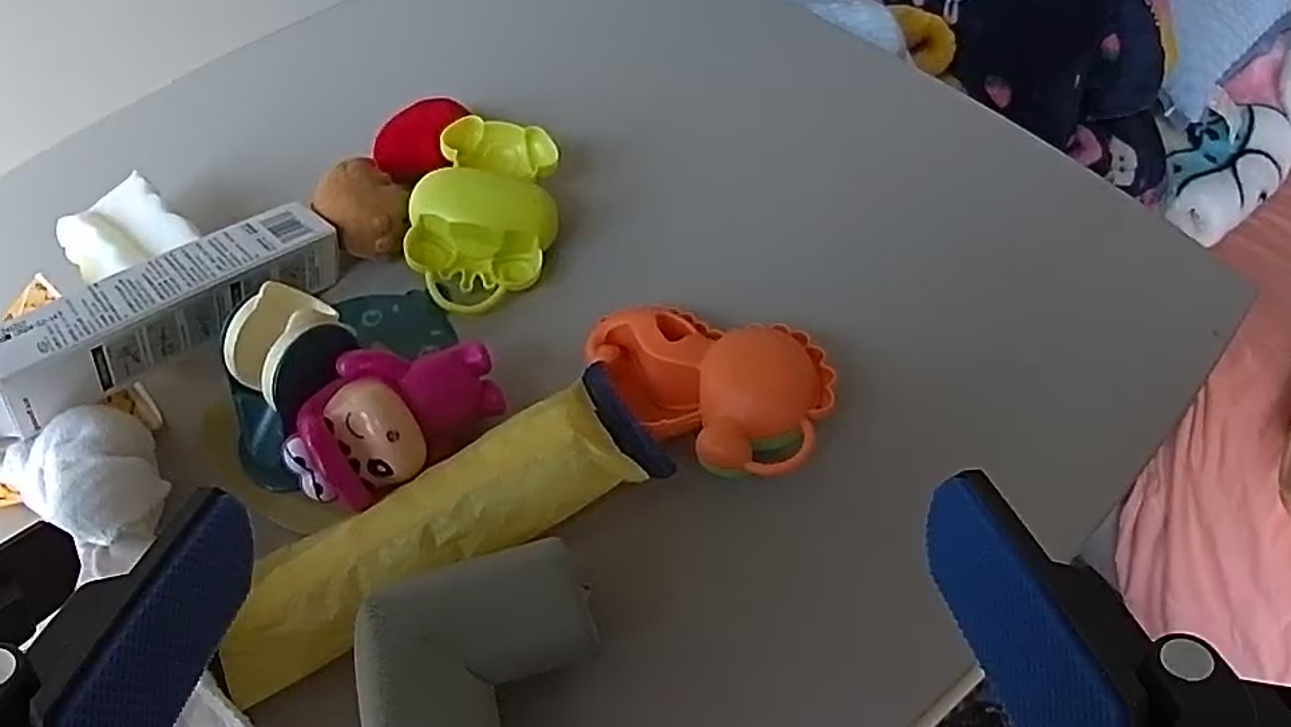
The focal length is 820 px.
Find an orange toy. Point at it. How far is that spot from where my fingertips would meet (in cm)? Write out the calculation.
Where the fingertips would meet: at (594, 484), depth ≈ 12.9 cm
Orange toy: at (756, 387), depth ≈ 22.6 cm
Ahead = object depth - fingertip depth = 22.6 - 12.9 = 9.7 cm
Right of the fingertips ≈ 4.7 cm
Down from the fingertips ≈ 0.0 cm
Straight-line distance = sqrt(ahead^2 + right^2 + down^2) = sqrt(9.7^2 + 4.7^2 + 0.0^2) = 10.8 cm
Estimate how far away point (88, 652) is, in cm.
6.7
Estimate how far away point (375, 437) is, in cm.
22.0
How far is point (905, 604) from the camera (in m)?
0.200
